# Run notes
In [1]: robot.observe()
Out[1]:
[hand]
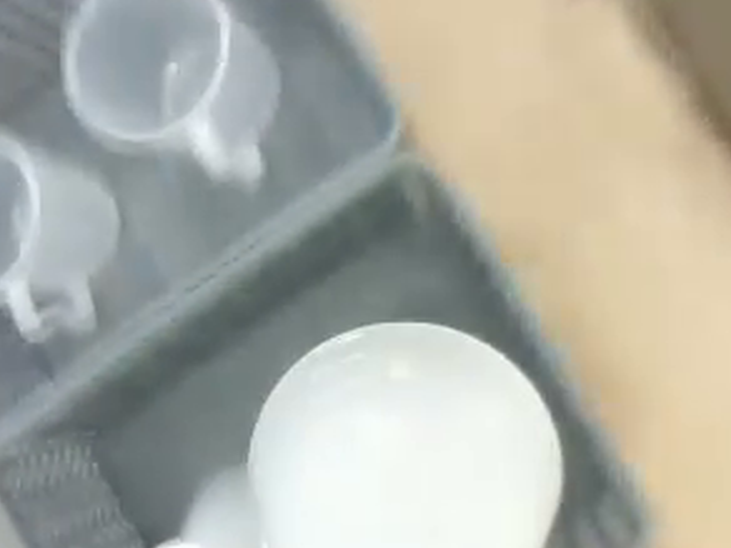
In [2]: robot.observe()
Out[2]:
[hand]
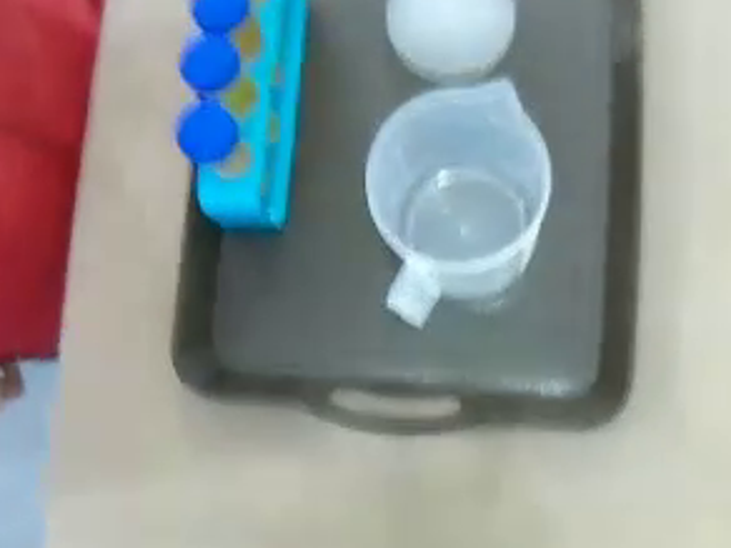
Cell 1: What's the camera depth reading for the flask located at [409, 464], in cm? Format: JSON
{"value_cm": 17.8}
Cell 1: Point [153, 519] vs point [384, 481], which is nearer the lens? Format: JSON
{"value": "point [384, 481]"}
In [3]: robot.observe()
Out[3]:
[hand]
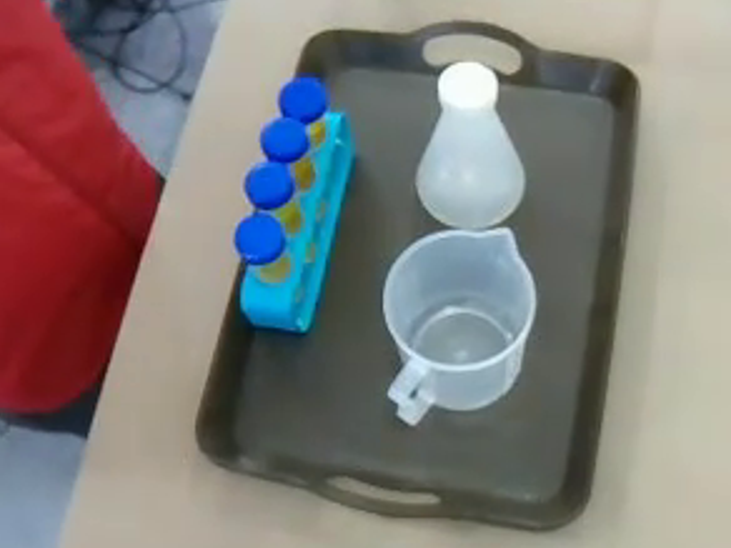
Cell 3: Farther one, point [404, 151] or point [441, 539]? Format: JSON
{"value": "point [404, 151]"}
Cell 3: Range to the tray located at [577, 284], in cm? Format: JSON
{"value_cm": 68.5}
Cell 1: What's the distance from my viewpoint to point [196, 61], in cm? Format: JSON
{"value_cm": 57.8}
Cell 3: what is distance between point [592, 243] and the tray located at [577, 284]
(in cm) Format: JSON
{"value_cm": 3.7}
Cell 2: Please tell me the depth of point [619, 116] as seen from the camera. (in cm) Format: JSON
{"value_cm": 56.7}
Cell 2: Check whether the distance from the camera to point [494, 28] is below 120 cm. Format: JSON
{"value": true}
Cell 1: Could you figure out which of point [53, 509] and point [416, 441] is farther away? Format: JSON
{"value": "point [53, 509]"}
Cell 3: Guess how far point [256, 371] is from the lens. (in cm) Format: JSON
{"value_cm": 68.6}
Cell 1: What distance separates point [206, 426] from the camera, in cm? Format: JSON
{"value_cm": 57.4}
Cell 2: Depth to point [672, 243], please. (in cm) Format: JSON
{"value_cm": 56.4}
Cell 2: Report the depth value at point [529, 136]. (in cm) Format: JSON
{"value_cm": 48.5}
